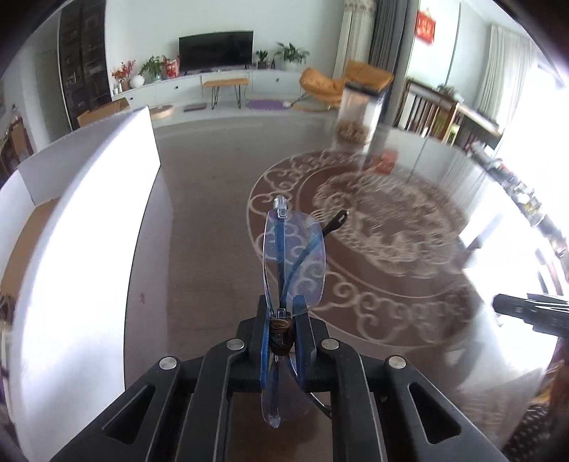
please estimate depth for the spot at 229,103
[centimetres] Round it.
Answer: 216 cm.
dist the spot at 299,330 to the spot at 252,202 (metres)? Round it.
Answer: 0.20 m.
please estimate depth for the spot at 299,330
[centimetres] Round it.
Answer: 9 cm.
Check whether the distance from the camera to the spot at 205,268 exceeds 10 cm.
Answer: Yes.
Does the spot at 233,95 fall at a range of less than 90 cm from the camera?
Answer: No.
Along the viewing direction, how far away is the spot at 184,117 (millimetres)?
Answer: 1861 mm.
